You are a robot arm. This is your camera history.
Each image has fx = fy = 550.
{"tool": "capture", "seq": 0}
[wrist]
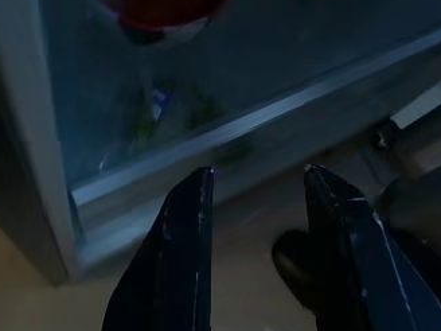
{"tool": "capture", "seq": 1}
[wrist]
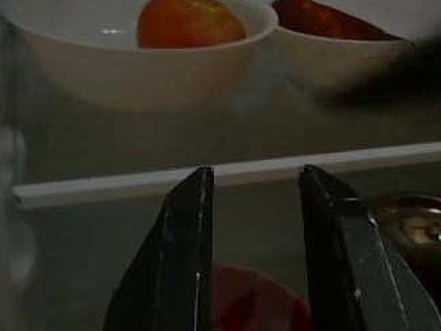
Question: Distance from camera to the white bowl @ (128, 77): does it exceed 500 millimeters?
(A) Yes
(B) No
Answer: (B)

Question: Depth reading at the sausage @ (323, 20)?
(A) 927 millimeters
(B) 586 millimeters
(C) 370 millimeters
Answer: (C)

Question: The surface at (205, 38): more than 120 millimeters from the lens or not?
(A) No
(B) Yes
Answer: (B)

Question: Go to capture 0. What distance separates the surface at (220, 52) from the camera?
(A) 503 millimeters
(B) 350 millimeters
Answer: (A)

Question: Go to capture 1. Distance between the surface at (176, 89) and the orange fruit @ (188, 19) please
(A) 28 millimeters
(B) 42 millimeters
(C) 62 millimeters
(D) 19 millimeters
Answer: (B)

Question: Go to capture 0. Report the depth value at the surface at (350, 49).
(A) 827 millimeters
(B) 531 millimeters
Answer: (B)

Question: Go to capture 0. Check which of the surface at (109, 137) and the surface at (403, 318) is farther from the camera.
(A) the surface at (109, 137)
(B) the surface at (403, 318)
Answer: (A)

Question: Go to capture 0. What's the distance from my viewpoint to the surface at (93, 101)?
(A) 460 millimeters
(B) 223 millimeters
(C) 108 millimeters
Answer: (A)

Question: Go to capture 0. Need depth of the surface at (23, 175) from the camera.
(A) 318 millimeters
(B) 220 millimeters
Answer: (B)

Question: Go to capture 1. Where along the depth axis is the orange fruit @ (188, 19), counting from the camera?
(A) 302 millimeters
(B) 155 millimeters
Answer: (A)

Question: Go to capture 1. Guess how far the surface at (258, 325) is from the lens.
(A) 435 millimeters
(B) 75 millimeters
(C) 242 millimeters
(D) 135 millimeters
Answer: (A)

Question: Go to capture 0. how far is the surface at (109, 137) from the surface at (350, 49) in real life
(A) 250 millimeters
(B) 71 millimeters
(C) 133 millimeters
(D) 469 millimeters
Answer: (A)

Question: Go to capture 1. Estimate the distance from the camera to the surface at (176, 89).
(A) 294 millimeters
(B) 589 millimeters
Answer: (A)

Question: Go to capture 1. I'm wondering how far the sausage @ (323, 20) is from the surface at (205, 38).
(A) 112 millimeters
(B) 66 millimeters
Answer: (A)

